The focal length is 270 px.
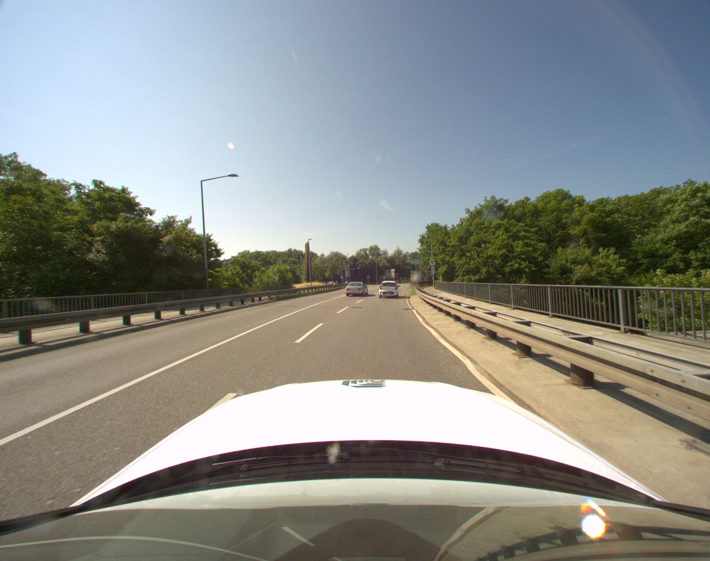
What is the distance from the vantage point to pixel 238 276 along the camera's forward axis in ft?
104

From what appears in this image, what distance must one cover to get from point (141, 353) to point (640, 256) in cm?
6098

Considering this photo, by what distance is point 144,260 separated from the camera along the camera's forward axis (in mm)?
18610

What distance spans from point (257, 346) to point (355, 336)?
249 cm

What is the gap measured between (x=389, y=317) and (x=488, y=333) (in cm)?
514

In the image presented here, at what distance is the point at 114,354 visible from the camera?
5.79m

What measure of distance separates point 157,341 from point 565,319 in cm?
1115

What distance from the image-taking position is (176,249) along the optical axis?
17389 millimetres

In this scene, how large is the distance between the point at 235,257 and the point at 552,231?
5119 centimetres

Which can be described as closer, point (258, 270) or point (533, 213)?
point (258, 270)

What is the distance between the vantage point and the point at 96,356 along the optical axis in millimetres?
5579

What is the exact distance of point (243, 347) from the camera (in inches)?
241

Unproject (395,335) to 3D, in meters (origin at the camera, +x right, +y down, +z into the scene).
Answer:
(0.99, 1.54, 7.30)

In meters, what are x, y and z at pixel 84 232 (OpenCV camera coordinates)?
(-17.38, -2.86, 16.77)

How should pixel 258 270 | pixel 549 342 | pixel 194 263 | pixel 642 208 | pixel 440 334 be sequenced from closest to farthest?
1. pixel 549 342
2. pixel 440 334
3. pixel 194 263
4. pixel 258 270
5. pixel 642 208

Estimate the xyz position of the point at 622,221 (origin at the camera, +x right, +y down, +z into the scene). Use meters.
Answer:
(46.62, -10.05, 47.22)

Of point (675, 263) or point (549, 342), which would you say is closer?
point (549, 342)

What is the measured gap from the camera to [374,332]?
25.1 feet

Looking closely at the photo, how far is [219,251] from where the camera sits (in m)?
21.2

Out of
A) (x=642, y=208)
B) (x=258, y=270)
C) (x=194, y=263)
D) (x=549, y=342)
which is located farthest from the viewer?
(x=642, y=208)

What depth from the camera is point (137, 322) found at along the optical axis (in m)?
9.77

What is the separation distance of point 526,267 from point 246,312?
29345mm

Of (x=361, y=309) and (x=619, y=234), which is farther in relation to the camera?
(x=619, y=234)
